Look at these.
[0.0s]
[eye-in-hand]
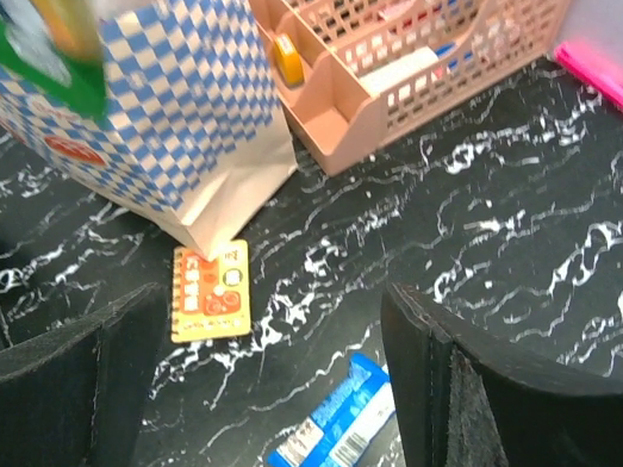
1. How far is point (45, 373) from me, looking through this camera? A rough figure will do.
Approx. 8 cm
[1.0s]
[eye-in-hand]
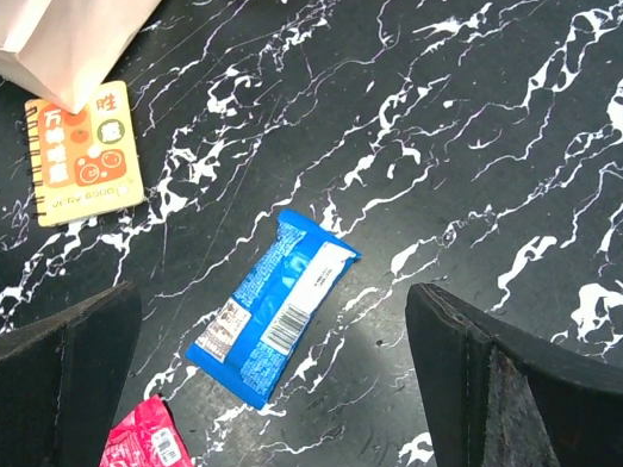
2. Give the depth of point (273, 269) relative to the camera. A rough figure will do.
Approx. 31 cm
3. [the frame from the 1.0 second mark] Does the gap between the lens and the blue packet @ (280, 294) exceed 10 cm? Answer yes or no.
Yes
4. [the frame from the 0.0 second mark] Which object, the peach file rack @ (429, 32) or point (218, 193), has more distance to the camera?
The peach file rack @ (429, 32)
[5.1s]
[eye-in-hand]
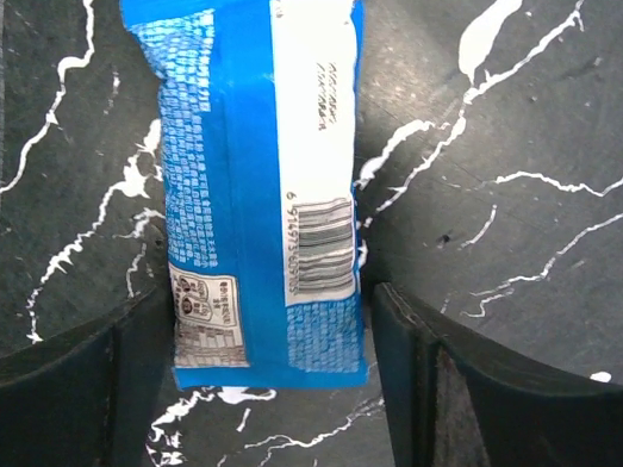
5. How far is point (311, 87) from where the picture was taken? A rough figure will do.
Approx. 11 cm
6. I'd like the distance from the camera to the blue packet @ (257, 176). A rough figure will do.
Approx. 12 cm
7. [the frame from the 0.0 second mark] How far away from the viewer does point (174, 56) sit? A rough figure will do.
Approx. 31 cm
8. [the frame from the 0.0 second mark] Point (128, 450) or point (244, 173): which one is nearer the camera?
Point (128, 450)
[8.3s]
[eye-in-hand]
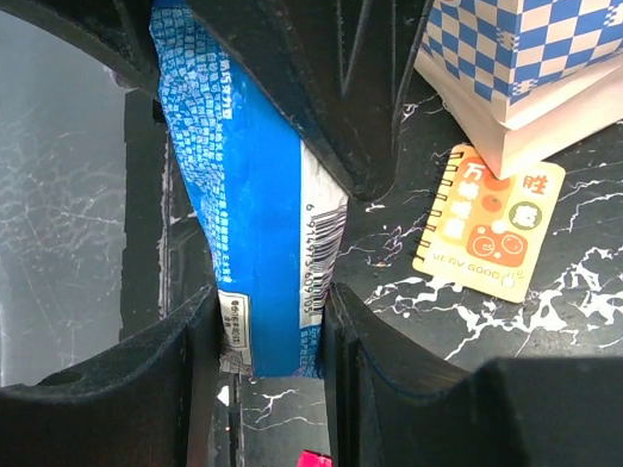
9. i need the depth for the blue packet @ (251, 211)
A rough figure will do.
Approx. 11 cm
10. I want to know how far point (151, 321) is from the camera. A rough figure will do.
Approx. 44 cm
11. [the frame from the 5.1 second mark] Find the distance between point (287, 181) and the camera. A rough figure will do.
Approx. 12 cm
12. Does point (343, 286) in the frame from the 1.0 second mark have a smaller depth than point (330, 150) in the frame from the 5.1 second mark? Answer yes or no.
No
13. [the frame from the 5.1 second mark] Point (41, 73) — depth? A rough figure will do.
Approx. 13 cm
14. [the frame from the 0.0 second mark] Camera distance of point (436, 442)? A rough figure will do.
Approx. 10 cm
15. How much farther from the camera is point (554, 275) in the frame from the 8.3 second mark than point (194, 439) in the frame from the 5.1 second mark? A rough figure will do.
15 cm
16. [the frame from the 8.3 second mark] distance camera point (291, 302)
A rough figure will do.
Approx. 12 cm
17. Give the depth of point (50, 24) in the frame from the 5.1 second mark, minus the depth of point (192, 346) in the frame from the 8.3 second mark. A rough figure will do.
3 cm
